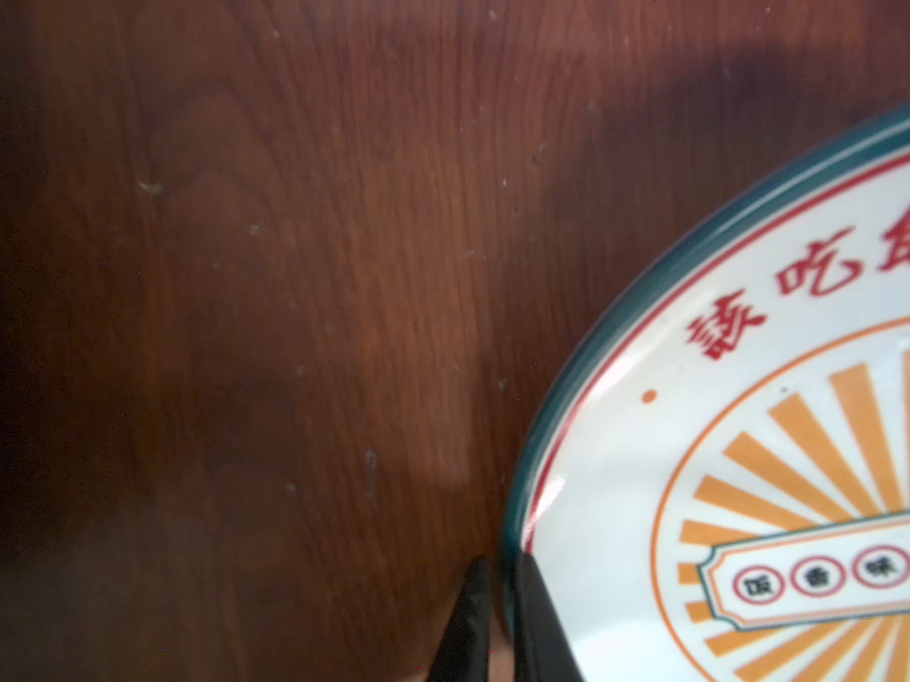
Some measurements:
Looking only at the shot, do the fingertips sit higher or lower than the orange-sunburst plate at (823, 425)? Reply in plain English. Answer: In the shot, the fingertips appear lower than the orange-sunburst plate at (823, 425).
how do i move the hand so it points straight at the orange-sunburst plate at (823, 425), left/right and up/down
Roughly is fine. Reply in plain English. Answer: 78 mm to the right and 32 mm up, then it's aligned.
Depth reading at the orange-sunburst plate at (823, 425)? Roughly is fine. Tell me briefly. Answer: Its depth is about 93 mm.
